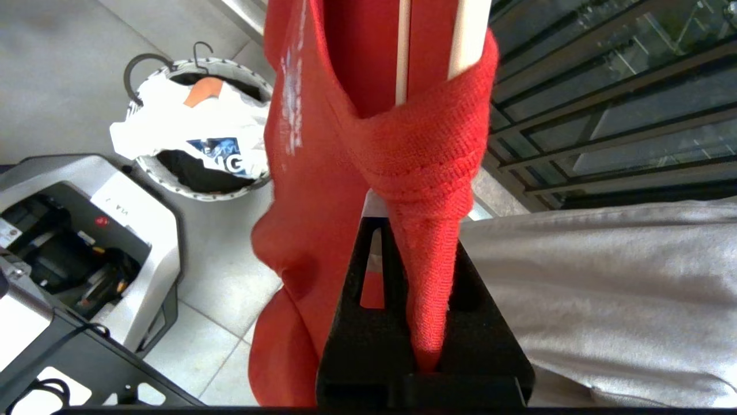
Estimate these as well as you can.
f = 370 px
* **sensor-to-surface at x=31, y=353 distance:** 39 centimeters
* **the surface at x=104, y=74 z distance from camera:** 120 centimeters
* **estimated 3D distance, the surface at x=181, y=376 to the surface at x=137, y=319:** 38 centimeters
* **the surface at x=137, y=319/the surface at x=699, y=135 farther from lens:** the surface at x=137, y=319
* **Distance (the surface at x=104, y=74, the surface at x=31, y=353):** 111 centimeters
